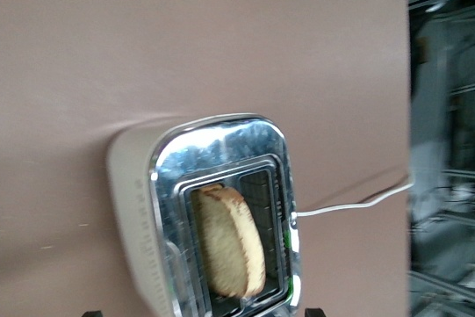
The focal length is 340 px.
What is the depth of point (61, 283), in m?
0.421
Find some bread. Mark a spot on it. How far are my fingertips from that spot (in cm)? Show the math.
Where the fingertips would meet: pixel (205, 315), depth ≈ 16.4 cm
Bread: pixel (227, 240), depth ≈ 29.3 cm
Ahead = object depth - fingertip depth = 29.3 - 16.4 = 12.9 cm
Right of the fingertips ≈ 1.1 cm
Down from the fingertips ≈ -1.8 cm
Total distance = √(ahead² + right² + down²) = √(12.9² + 1.1² + (-1.8)²) = 13.1 cm
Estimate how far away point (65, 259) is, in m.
0.418
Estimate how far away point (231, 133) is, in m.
0.305
